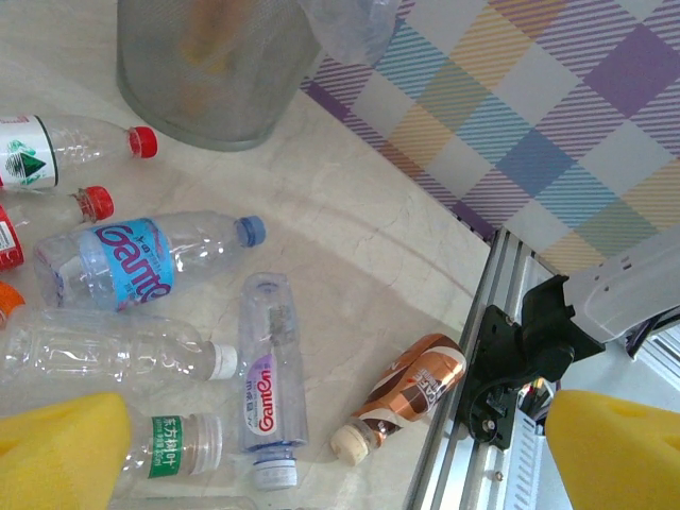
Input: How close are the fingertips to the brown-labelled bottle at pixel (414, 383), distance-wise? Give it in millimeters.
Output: 324
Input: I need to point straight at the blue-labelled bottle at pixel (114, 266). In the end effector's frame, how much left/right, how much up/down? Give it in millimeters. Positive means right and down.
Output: (-164, 70)
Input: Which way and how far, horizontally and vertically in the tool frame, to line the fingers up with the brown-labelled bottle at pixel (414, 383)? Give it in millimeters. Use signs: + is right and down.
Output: (77, 210)
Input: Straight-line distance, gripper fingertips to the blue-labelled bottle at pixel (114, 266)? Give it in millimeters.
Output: 274
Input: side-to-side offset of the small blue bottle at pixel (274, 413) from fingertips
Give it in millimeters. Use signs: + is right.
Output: -46
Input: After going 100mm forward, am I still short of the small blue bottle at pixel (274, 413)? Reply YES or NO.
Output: YES
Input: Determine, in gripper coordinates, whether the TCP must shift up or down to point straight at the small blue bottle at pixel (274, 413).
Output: down
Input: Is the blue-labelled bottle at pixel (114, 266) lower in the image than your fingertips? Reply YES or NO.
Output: NO
